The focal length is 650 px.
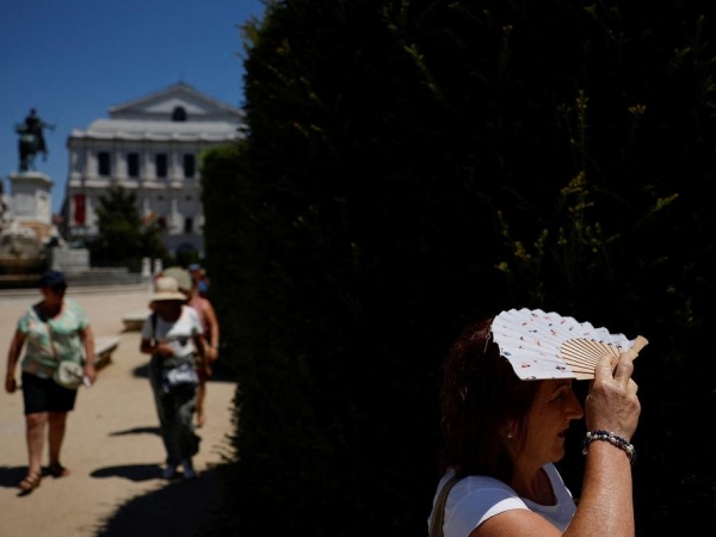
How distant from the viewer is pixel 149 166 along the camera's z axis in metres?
78.7

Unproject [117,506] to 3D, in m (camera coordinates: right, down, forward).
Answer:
(-1.85, 1.84, 5.15)

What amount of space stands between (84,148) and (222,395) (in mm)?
76238

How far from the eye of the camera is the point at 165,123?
3208 inches

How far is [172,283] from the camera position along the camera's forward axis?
5691mm

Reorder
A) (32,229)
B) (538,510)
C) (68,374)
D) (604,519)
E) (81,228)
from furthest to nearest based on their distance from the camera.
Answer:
(81,228) → (32,229) → (68,374) → (538,510) → (604,519)

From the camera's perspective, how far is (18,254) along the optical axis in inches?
1234

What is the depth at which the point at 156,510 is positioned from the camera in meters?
5.10

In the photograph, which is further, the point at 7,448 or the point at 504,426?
the point at 7,448

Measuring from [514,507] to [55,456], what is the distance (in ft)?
17.9

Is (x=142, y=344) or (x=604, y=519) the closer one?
(x=604, y=519)

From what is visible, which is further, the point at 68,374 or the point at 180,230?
the point at 180,230

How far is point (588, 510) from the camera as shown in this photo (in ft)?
4.20

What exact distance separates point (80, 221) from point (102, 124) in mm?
12989

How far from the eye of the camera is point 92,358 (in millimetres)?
5788

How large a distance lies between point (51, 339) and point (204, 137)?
75.4m

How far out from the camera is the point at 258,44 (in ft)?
11.9

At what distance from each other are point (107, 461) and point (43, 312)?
5.45 feet

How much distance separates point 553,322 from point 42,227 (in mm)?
43155

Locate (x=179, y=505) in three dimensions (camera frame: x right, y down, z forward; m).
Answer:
(-1.39, 1.86, 5.19)

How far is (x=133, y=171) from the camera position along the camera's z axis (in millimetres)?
78915

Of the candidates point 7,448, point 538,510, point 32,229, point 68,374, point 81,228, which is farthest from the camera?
point 81,228

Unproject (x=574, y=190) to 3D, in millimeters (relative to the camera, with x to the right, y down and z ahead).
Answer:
(688, -248, 2025)
